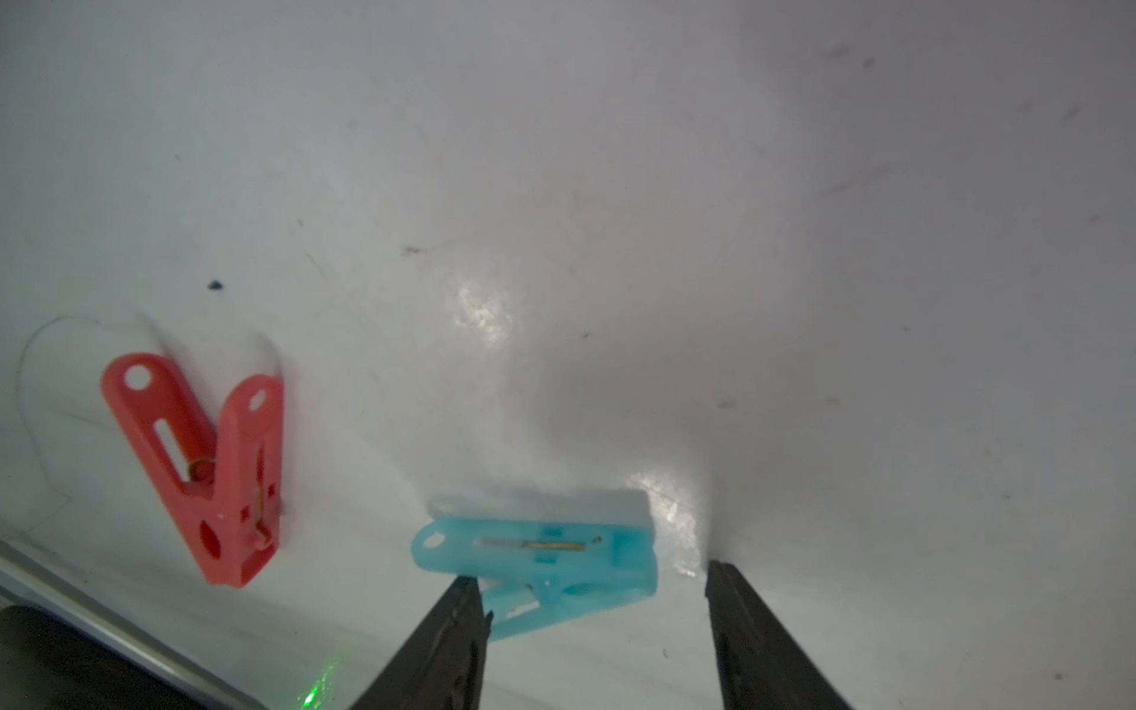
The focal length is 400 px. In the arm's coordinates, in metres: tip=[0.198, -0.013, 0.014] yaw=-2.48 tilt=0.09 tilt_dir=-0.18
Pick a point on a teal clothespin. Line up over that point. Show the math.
Teal clothespin: at (570, 570)
Where the gripper would land: (582, 577)
Offset right in the image: about -0.004 m
Offset up in the image: about 0.002 m
Image right, in the arm's axes = (cos(yaw), sin(yaw)) = (cos(-2.48), sin(-2.48)) = (-0.789, -0.614)
Image up, in the arm's axes = (-sin(yaw), cos(yaw)) = (0.614, -0.789)
Move = offset right * image right + offset up * image up = -0.004 * (-0.789, -0.614) + 0.002 * (0.614, -0.789) = (0.004, 0.001) m
Goal = tip + move = (0.198, -0.013) + (0.004, 0.001) = (0.202, -0.012) m
Length of the move = sqrt(0.004^2 + 0.001^2) = 0.004 m
Lined up before moving (within 0.02 m)? 0.004 < 0.02, so yes
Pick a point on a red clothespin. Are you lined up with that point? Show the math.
Red clothespin: at (222, 496)
Where the gripper would land: (582, 577)
Offset right in the image: about -0.079 m
Offset up in the image: about 0.024 m
Image right, in the arm's axes = (cos(yaw), sin(yaw)) = (cos(-2.48), sin(-2.48)) = (-0.789, -0.614)
Image up, in the arm's axes = (-sin(yaw), cos(yaw)) = (0.614, -0.789)
Move = offset right * image right + offset up * image up = -0.079 * (-0.789, -0.614) + 0.024 * (0.614, -0.789) = (0.077, 0.030) m
Goal = tip + move = (0.198, -0.013) + (0.077, 0.030) = (0.275, 0.017) m
Length of the move = sqrt(0.077^2 + 0.030^2) = 0.083 m
Lined up (within 0.02 m)? 0.083 >= 0.02, so no
